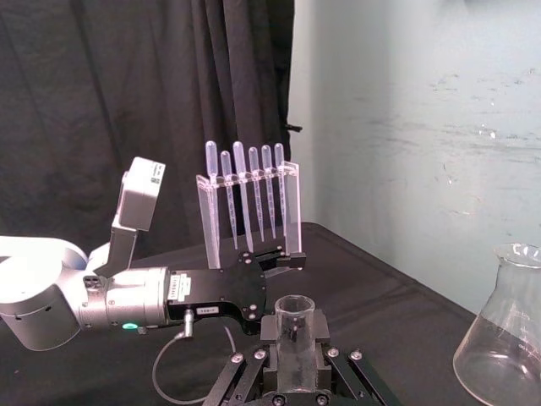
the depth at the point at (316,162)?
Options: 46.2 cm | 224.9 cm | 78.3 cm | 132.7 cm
132.7 cm
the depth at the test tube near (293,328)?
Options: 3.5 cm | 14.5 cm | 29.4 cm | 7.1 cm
14.5 cm
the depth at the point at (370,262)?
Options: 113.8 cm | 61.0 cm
61.0 cm
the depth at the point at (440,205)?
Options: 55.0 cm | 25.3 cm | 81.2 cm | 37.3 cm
81.2 cm
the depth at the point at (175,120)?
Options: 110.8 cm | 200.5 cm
110.8 cm
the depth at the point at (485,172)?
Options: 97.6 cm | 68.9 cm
68.9 cm
